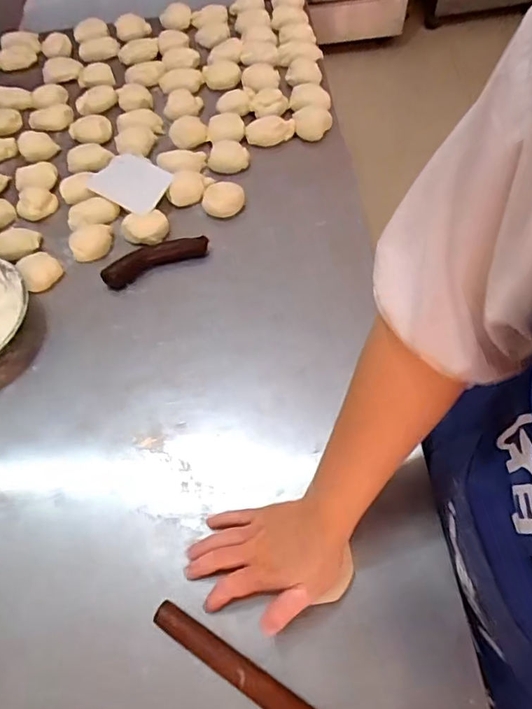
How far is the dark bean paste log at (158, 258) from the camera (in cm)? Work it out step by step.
Edge pixels: (102, 280), (208, 238)
True size ≈ 16.8 cm
Size in pixels = √((208 - 102)² + (280 - 238)²) = 114 px
Focal length ≈ 510 px
Distance from the camera = focal length × true size / size in pixels = 510 × 16.8 / 114 = 75.2 cm
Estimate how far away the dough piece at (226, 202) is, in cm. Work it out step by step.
Edge pixels: (201, 200), (245, 200)
True size ≈ 6.9 cm
Size in pixels = 245 - 201 = 44 px
Distance from the camera = focal length × true size / size in pixels = 510 × 6.9 / 44 = 80.0 cm
